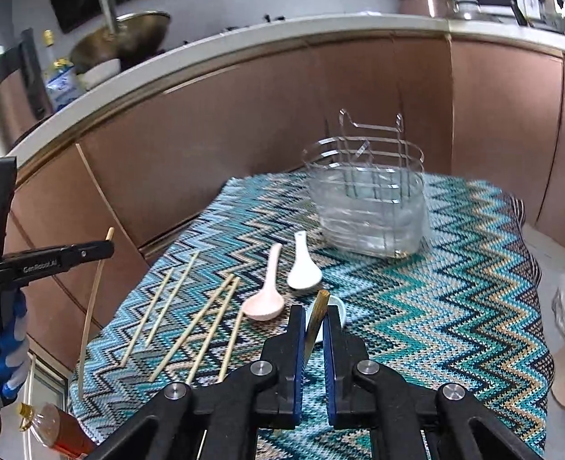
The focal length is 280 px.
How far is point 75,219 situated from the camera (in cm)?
51.4

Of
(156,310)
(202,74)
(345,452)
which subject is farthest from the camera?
(202,74)

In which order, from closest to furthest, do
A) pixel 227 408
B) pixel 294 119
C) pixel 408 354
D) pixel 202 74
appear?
pixel 227 408, pixel 408 354, pixel 202 74, pixel 294 119

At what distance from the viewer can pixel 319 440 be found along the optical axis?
19.0cm

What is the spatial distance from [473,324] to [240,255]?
0.34m

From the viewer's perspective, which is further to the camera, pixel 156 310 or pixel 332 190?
pixel 156 310

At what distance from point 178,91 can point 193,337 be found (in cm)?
47.6

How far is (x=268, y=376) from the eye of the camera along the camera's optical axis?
69 millimetres

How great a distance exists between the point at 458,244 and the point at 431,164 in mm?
783

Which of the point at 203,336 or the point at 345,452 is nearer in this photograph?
the point at 345,452

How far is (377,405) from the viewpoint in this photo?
5.6 cm

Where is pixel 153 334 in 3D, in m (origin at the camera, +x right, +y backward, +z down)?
(-0.188, -0.345, 0.144)

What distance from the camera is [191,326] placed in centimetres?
34.0

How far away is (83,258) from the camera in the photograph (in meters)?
0.21

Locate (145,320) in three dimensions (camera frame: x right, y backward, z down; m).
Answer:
(-0.213, -0.373, 0.133)

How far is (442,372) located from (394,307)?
0.09 meters

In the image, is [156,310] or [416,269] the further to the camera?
[156,310]

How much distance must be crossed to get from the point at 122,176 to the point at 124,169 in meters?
0.02

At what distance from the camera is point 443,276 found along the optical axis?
29.1 cm

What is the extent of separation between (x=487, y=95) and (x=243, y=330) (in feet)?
3.39

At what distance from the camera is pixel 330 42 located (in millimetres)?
583

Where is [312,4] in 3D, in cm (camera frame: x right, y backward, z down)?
(10.0, -97.5, -105.7)

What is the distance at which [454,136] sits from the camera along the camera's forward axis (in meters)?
0.93
